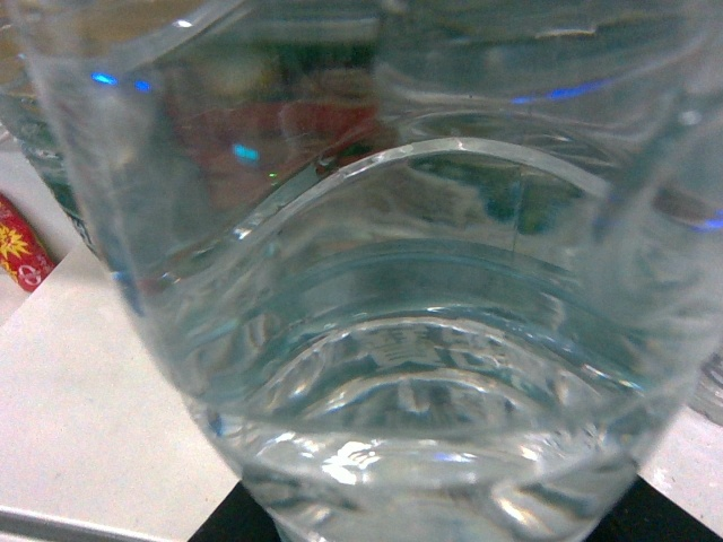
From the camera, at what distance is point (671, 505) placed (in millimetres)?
66

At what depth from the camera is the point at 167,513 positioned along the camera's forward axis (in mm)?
190

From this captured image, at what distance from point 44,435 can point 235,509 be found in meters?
0.206

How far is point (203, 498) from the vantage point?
0.638 ft

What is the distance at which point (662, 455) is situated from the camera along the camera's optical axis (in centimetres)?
20.4

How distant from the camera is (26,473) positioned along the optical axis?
206mm

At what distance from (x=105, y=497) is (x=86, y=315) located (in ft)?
0.402

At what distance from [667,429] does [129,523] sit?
245 mm

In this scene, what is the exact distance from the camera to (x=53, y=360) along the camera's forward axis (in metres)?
0.253

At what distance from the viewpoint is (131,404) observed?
0.753 feet

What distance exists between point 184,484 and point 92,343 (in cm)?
11.3

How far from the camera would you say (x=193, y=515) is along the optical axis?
0.190m

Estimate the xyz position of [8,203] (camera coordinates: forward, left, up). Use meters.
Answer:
(0.536, 0.435, 0.091)

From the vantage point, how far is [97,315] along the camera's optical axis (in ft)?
0.900

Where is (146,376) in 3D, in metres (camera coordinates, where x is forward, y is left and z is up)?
(0.241, 0.121, -0.052)

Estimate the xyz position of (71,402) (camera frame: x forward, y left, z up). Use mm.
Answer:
(233, 156, -64)
